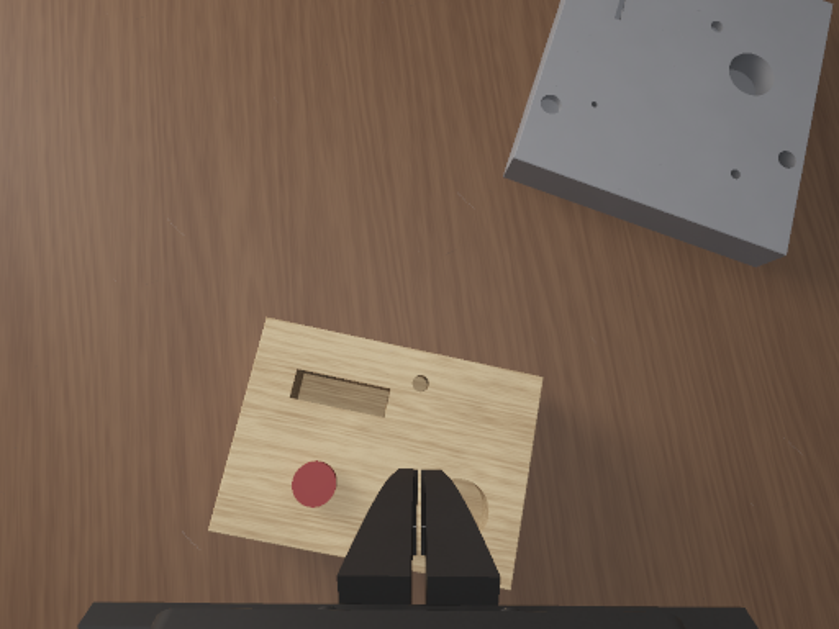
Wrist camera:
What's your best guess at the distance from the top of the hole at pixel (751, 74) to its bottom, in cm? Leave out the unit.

1.8

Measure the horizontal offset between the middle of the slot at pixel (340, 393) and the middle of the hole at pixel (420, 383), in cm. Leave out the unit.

4.2

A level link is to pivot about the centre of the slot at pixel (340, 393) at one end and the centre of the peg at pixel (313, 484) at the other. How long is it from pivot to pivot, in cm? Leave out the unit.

4.5

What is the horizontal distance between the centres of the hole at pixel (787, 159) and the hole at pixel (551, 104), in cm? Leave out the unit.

16.5

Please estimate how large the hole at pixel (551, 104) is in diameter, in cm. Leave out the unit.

1.4

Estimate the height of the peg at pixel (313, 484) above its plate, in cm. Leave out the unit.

0.6

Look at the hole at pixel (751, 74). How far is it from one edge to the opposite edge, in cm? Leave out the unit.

3.3

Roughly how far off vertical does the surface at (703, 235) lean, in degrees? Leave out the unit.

1

